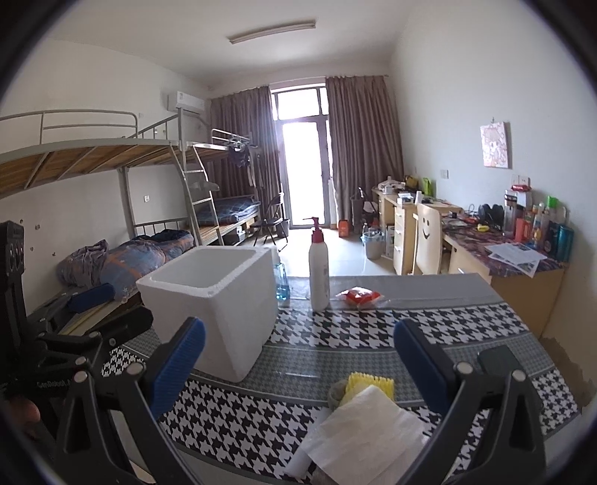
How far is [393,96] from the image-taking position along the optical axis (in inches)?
115.46

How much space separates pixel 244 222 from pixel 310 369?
3284 millimetres

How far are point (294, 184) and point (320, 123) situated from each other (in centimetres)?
120.5

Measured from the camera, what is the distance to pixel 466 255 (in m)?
0.717

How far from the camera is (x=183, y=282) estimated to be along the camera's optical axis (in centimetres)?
38.3

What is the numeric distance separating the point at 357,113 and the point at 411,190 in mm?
1678

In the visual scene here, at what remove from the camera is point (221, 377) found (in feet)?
1.000

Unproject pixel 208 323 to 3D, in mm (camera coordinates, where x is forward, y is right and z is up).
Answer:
(260, -111, -86)

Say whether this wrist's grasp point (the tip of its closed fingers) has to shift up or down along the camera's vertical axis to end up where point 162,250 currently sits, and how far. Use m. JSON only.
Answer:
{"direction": "up", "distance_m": 0.073}

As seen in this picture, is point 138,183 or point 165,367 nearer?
point 165,367

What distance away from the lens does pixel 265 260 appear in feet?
1.221

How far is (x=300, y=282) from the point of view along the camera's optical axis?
0.609 m

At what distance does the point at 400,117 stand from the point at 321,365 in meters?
3.866

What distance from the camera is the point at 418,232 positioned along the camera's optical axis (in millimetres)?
1328

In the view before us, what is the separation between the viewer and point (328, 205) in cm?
394.3

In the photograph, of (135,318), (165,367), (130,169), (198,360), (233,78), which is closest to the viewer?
(165,367)

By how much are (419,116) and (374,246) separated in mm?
1776

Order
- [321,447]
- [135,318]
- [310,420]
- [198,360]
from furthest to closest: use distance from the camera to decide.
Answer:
1. [198,360]
2. [310,420]
3. [321,447]
4. [135,318]

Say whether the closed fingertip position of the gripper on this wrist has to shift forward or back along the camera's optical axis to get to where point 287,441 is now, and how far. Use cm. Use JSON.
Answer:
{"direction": "forward", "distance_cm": 7.8}

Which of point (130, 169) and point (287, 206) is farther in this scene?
point (287, 206)

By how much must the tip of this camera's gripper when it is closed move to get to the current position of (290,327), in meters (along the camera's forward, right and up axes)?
(0.305, -0.017, -0.106)

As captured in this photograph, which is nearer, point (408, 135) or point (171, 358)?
point (171, 358)

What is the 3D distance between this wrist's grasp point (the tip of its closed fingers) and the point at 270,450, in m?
0.208

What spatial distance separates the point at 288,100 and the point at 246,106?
0.761 metres

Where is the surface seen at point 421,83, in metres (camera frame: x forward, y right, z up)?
(1.813, 1.424, 1.988)

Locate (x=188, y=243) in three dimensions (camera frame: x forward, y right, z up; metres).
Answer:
(1.939, -1.018, 0.100)

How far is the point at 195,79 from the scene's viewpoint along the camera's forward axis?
114.06 inches
